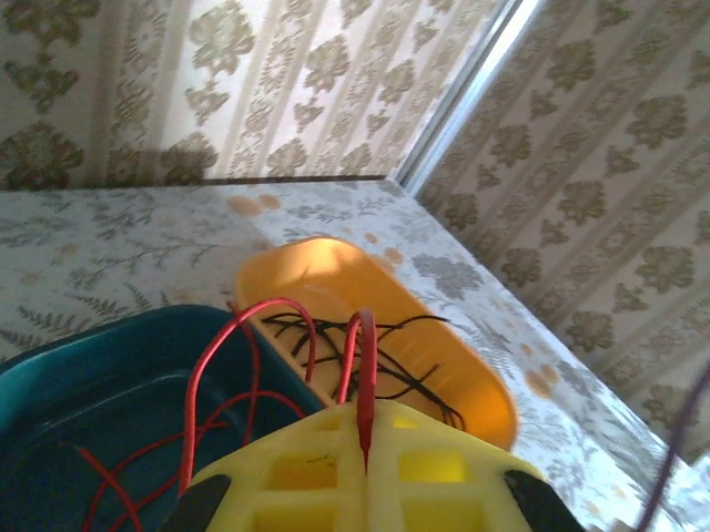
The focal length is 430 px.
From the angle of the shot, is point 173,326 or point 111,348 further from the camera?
point 173,326

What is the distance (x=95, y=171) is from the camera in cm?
41.5

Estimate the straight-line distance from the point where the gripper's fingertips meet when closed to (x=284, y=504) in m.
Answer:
0.037

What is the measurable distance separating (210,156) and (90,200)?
140mm

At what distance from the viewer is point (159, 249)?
0.394 metres

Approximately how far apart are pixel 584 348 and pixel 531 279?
5.09 inches

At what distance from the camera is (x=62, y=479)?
0.768ft

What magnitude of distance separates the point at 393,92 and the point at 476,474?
0.627 meters

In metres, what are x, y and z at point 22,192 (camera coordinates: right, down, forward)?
(-0.289, -0.064, 0.368)

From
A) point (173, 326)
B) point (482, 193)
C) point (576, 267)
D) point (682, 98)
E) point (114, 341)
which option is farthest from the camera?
point (482, 193)

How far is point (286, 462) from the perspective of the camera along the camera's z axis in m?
0.072

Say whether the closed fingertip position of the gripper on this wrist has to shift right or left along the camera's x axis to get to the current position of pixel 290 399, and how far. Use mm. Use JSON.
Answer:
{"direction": "left", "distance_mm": 46}

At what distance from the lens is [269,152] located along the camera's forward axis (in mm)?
549

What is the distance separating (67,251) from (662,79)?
0.690 m

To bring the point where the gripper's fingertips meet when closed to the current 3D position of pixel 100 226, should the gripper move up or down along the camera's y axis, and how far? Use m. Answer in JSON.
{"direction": "up", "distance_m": 0.070}

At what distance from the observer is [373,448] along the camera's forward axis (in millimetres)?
71

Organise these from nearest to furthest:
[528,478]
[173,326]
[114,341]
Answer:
1. [528,478]
2. [114,341]
3. [173,326]

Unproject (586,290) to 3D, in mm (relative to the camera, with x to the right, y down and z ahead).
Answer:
(341, 36, 644)

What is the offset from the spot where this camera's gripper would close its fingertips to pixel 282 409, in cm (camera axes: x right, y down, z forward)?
(-5.2, 6.0, 19.0)

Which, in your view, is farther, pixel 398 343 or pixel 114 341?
pixel 398 343

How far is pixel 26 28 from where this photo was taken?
307mm

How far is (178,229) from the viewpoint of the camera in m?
0.423

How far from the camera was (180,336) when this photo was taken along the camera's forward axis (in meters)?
0.286

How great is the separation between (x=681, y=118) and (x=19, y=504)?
0.727m

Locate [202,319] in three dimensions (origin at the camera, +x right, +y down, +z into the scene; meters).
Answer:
(-0.104, 0.035, 0.286)

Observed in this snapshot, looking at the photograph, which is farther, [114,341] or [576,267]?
[576,267]

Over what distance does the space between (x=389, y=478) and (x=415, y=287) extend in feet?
1.606
